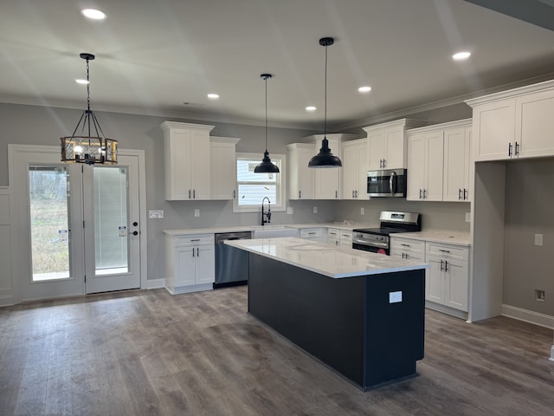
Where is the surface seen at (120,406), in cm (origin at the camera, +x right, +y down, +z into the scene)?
(-111, 141, 273)

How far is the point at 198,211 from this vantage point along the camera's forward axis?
21.0ft

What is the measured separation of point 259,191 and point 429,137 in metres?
3.08

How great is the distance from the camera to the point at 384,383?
9.87 feet

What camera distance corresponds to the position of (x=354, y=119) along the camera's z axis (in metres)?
6.79

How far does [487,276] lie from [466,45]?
2.64 metres

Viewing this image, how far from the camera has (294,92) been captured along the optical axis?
16.3ft

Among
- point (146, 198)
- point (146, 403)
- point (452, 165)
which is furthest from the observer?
point (146, 198)

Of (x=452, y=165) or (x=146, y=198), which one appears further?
(x=146, y=198)

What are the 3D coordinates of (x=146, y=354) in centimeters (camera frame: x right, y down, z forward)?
(-122, 138, 361)

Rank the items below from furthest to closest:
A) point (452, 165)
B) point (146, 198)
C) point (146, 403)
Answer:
point (146, 198) → point (452, 165) → point (146, 403)

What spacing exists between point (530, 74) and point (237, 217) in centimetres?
460

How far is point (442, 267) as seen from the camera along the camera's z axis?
4676 millimetres

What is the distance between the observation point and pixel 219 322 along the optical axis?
4488 millimetres

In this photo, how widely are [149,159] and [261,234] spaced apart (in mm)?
2113

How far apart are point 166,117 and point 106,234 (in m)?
2.03

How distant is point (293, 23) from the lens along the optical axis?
2941 millimetres

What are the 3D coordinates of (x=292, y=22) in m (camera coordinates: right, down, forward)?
(0.12, -1.41, 2.93)

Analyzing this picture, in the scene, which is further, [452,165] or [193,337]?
[452,165]

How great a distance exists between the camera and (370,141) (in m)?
6.09

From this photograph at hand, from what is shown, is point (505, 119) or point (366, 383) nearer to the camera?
point (366, 383)

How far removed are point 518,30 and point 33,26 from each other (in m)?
3.81

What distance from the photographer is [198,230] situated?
19.4ft
